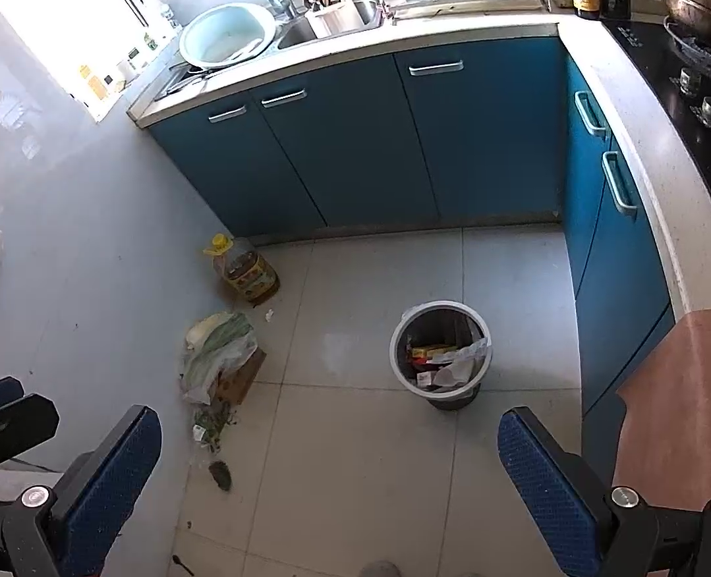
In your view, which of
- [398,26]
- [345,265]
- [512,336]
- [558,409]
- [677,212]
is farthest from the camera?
[345,265]

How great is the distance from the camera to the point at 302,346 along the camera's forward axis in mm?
1371

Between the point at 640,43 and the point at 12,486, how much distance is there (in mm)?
1587

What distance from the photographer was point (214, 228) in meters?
1.48

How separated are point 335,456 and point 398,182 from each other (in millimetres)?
850

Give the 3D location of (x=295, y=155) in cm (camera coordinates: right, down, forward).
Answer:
(-17.9, -40.3, 119.2)

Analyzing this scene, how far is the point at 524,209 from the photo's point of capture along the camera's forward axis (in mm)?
1239

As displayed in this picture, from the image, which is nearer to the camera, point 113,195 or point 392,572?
point 392,572

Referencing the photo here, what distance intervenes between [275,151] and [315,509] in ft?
3.53

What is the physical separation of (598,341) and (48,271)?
1303mm

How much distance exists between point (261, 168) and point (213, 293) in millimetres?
505

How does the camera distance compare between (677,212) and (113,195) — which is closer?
(677,212)

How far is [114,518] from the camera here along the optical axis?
7.6 centimetres

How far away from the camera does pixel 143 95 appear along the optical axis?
1104 mm

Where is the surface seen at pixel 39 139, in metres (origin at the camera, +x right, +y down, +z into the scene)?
(-0.797, -0.382, 0.761)

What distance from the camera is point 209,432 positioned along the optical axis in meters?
1.23

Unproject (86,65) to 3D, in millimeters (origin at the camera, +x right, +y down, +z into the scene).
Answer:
(-804, -682, 907)

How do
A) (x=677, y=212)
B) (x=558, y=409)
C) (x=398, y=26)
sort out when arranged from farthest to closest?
(x=558, y=409)
(x=398, y=26)
(x=677, y=212)

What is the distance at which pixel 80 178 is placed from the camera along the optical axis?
0.90 metres

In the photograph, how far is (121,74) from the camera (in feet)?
3.44

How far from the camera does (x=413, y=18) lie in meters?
0.84

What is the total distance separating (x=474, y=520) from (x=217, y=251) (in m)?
1.15

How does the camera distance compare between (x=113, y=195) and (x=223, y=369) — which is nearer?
(x=113, y=195)
